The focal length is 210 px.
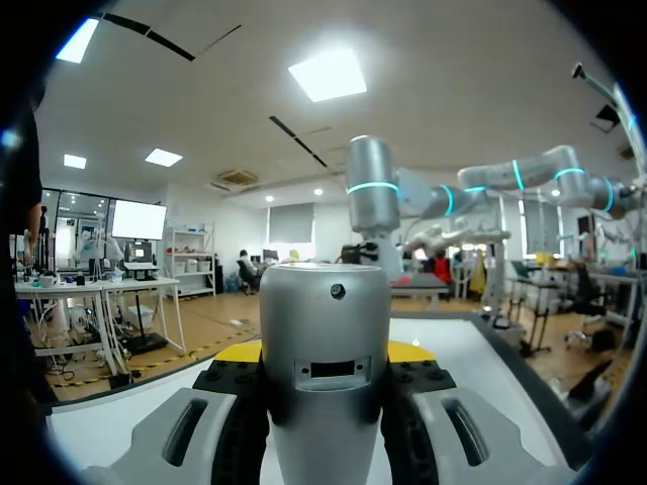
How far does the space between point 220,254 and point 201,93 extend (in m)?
4.160

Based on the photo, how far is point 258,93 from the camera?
170.7 cm

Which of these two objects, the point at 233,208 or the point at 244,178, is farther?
the point at 233,208

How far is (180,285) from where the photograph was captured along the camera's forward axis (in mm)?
3897

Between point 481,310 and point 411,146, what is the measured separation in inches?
98.90

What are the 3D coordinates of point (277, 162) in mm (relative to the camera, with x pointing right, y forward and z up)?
(-902, 3494, 1553)

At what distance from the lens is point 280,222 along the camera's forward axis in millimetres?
5562

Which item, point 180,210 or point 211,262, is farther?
point 211,262

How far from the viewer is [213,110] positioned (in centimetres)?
183.8

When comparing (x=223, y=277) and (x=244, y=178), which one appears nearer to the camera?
(x=244, y=178)

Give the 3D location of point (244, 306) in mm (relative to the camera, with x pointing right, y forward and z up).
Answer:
(-1576, 3694, -1063)

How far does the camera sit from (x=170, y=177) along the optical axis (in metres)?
3.444

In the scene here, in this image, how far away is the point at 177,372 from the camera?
27.6 cm

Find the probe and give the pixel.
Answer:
(326, 334)

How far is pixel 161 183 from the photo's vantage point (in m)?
3.655

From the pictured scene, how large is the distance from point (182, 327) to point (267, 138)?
9.385 feet

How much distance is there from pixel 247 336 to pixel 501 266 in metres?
2.977

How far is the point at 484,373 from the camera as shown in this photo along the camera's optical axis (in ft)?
0.897
